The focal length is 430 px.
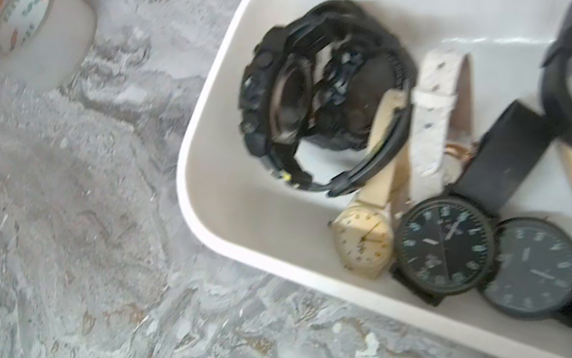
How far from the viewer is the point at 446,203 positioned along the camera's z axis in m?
0.186

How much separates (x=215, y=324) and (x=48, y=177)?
0.235 metres

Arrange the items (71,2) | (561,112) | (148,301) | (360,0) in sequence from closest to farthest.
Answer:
(561,112) < (360,0) < (148,301) < (71,2)

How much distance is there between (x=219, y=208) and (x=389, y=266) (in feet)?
0.295

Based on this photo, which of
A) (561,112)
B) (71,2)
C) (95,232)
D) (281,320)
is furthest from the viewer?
(71,2)

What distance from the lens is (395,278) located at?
195 mm

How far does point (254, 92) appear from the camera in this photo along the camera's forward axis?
7.68 inches

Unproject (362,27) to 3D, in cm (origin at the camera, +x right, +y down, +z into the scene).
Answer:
(3.6, -6.6, 21.0)

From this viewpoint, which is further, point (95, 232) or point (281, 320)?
point (95, 232)

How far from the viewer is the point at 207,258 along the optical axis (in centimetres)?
27.2

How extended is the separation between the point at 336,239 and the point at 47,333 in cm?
24.5

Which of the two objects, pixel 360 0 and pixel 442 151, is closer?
pixel 442 151

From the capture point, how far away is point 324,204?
24.3 cm

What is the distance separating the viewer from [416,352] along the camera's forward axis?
196 mm

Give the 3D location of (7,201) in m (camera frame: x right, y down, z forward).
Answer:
(-0.268, 0.021, 0.400)

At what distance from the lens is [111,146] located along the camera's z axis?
360 mm

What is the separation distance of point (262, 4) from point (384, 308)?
169 mm

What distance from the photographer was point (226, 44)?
234 millimetres

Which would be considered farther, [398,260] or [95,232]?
[95,232]

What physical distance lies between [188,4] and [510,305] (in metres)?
0.335

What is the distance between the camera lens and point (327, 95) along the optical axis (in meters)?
0.215

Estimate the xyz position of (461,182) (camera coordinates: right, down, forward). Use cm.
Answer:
(7.5, 0.2, 18.6)

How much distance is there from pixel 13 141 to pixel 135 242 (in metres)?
0.228
